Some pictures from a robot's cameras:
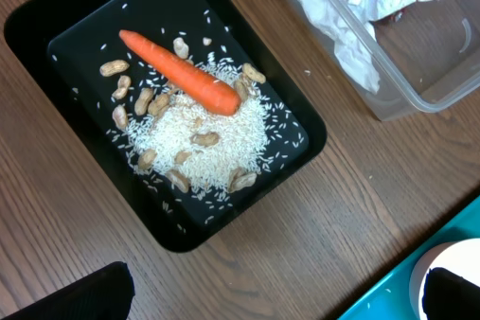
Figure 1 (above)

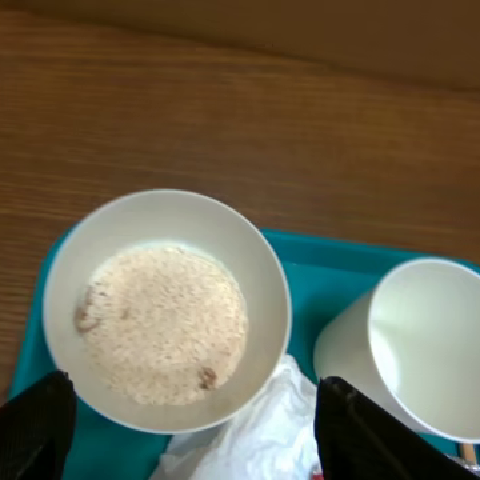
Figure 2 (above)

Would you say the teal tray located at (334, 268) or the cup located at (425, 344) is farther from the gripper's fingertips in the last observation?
teal tray

